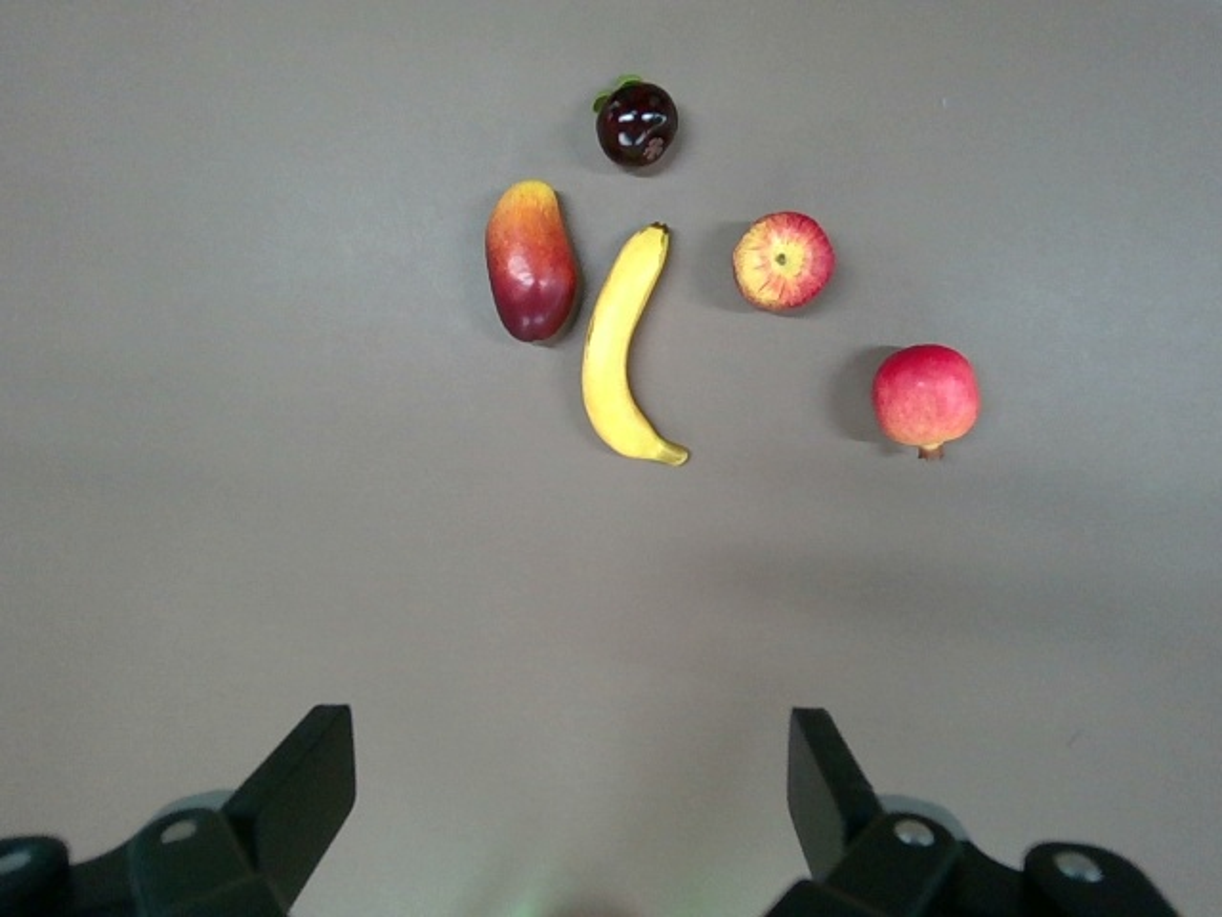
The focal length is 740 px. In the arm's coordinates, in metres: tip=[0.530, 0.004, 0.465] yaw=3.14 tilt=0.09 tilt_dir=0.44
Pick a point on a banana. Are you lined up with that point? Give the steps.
Banana: at (615, 354)
Where the gripper would land: (651, 469)
Offset right in the picture: about -0.024 m
Offset up in the picture: about 0.097 m
Picture right, in the arm's axes = (cos(yaw), sin(yaw)) = (cos(3.14), sin(3.14)) = (-1.000, 0.002)
Picture up, in the arm's axes = (-sin(yaw), cos(yaw)) = (-0.002, -1.000)
Move = offset right * picture right + offset up * picture up = -0.024 * (-1.000, 0.002) + 0.097 * (-0.002, -1.000) = (0.024, -0.097) m
New position = tip + move = (0.530, 0.004) + (0.024, -0.097) = (0.554, -0.093) m
Length of the move = sqrt(0.024^2 + (-0.097)^2) = 0.100 m
Lined up (within 0.02 m)? 0.100 >= 0.02, so no
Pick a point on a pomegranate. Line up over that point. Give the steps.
Pomegranate: at (925, 398)
Where the gripper would land: (651, 469)
Offset right in the picture: about 0.202 m
Offset up in the picture: about 0.059 m
Picture right, in the arm's axes = (cos(yaw), sin(yaw)) = (cos(3.14), sin(3.14)) = (-1.000, 0.002)
Picture up, in the arm's axes = (-sin(yaw), cos(yaw)) = (-0.002, -1.000)
Move = offset right * picture right + offset up * picture up = 0.202 * (-1.000, 0.002) + 0.059 * (-0.002, -1.000) = (-0.202, -0.059) m
New position = tip + move = (0.530, 0.004) + (-0.202, -0.059) = (0.328, -0.055) m
Length of the move = sqrt((-0.202)^2 + (-0.059)^2) = 0.210 m
Already lined up (within 0.02 m)? 0.210 >= 0.02, so no
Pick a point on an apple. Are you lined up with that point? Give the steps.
Apple: at (783, 264)
Where the gripper would land: (651, 469)
Offset right in the picture: about 0.101 m
Offset up in the picture: about 0.157 m
Picture right, in the arm's axes = (cos(yaw), sin(yaw)) = (cos(3.14), sin(3.14)) = (-1.000, 0.002)
Picture up, in the arm's axes = (-sin(yaw), cos(yaw)) = (-0.002, -1.000)
Move = offset right * picture right + offset up * picture up = 0.101 * (-1.000, 0.002) + 0.157 * (-0.002, -1.000) = (-0.101, -0.157) m
New position = tip + move = (0.530, 0.004) + (-0.101, -0.157) = (0.429, -0.153) m
Length of the move = sqrt((-0.101)^2 + (-0.157)^2) = 0.187 m
Lined up (within 0.02 m)? 0.187 >= 0.02, so no
